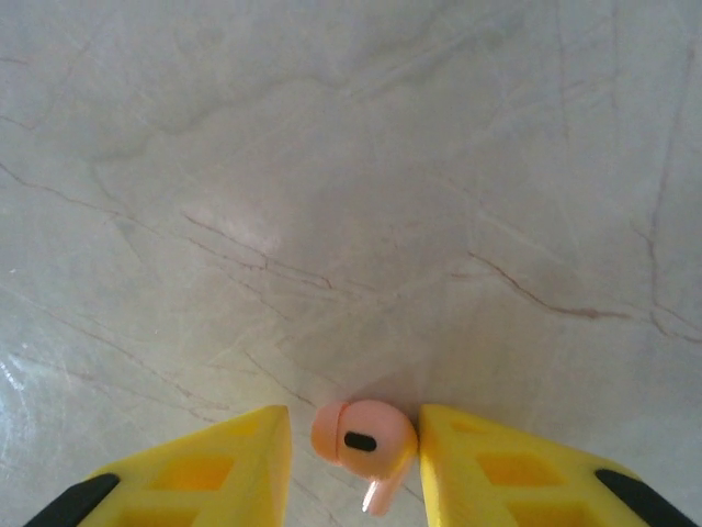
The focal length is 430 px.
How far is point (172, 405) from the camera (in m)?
0.107
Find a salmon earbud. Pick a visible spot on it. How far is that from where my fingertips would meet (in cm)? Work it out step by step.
Where the fingertips would meet: pixel (352, 427), depth ≈ 9.3 cm
Salmon earbud: pixel (364, 436), depth ≈ 8.8 cm
Ahead = object depth - fingertip depth = 8.8 - 9.3 = -0.5 cm
Right of the fingertips ≈ 0.2 cm
Down from the fingertips ≈ 0.0 cm
Distance = √(ahead² + right² + down²) = √((-0.5)² + 0.2² + 0.0²) = 0.5 cm
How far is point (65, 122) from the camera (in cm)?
8.0
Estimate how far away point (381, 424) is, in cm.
8.8
